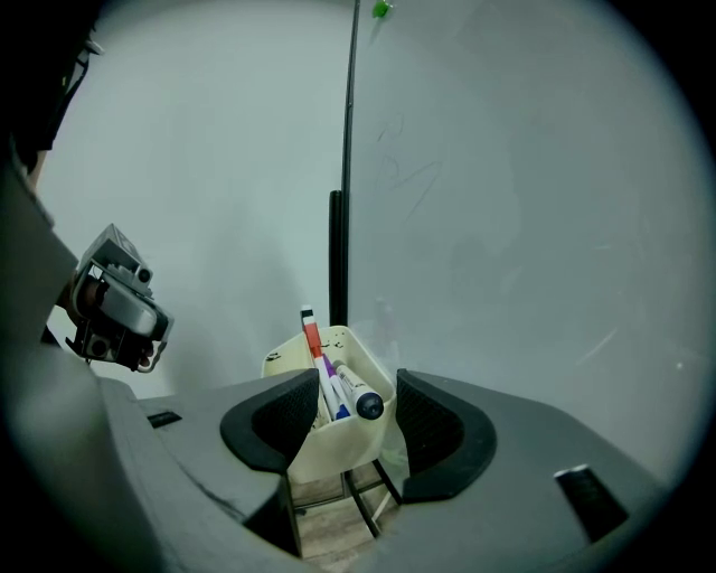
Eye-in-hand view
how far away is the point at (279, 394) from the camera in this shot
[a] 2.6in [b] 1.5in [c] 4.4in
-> [a]
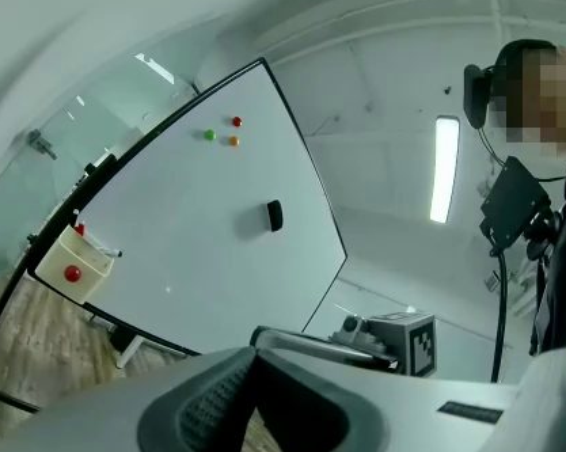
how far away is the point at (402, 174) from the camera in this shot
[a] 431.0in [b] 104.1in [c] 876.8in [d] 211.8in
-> [b]
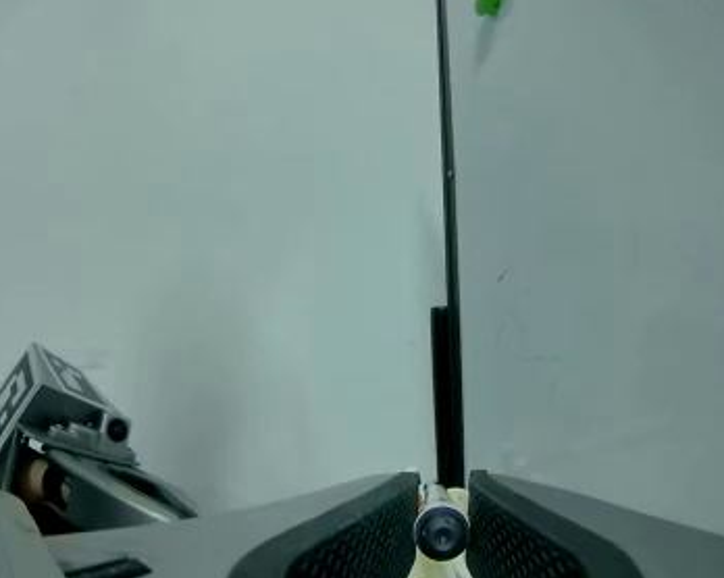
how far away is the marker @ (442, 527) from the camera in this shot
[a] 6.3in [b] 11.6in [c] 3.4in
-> [c]
